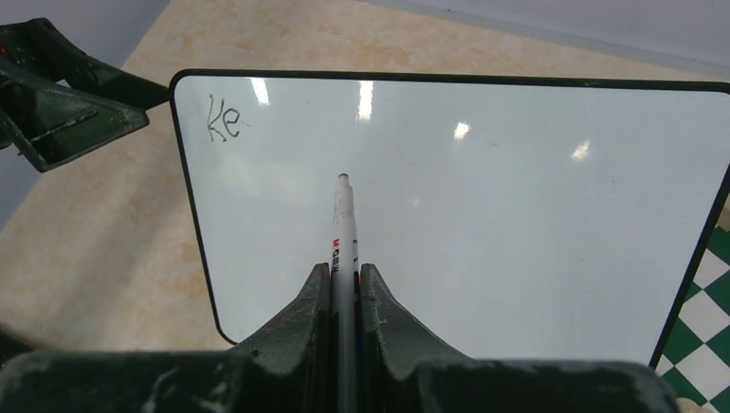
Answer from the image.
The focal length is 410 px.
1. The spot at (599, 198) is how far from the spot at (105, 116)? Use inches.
14.7
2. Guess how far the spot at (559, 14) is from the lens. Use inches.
21.6
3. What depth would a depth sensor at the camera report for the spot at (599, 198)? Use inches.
11.4
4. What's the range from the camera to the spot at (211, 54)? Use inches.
26.6
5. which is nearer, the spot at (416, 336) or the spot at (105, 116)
spot at (416, 336)
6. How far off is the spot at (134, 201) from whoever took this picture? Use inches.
23.4
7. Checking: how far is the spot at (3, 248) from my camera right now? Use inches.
24.2
